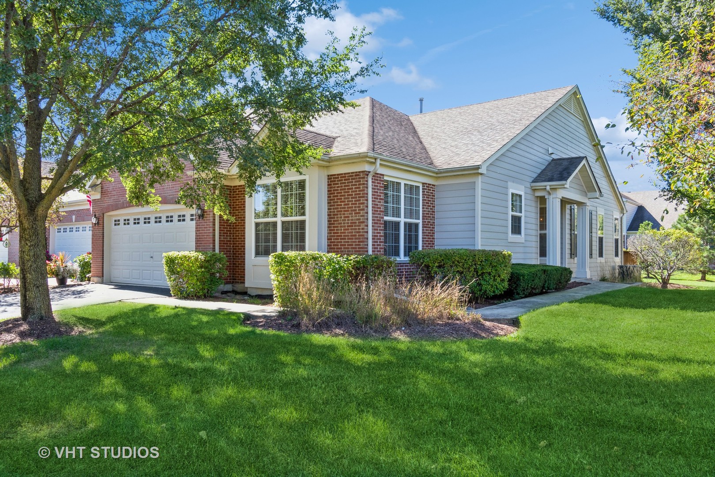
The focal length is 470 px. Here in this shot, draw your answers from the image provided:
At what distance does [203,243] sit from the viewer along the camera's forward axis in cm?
1286

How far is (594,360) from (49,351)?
6.98 metres

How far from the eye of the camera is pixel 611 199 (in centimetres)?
2025

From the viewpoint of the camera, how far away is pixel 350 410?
13.1ft

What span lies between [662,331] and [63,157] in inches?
400

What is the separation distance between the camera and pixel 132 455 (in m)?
3.26

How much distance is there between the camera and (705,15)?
1030cm

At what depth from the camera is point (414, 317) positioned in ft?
25.9

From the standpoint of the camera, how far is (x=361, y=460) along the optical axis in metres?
3.12

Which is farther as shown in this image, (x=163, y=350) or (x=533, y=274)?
(x=533, y=274)

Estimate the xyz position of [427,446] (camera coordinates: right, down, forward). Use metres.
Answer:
(0.50, 1.47, 3.32)

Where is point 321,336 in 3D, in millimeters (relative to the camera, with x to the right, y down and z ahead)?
(-543, 1457, 7008)

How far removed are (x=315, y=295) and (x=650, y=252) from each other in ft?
45.8

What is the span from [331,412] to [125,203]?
13852 millimetres

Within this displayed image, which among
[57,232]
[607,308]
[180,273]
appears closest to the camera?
[607,308]

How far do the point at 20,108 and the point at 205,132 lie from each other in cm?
253

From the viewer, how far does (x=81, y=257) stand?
17.2 metres

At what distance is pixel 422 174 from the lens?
12.4 metres

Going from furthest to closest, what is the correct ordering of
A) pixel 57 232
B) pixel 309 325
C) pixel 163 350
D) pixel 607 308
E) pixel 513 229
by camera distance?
pixel 57 232, pixel 513 229, pixel 607 308, pixel 309 325, pixel 163 350

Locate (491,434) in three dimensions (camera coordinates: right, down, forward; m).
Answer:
(1.00, 1.46, 3.51)

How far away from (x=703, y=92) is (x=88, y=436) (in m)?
8.61

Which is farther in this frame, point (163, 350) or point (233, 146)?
point (233, 146)

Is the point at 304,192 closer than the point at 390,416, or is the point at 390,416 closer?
the point at 390,416
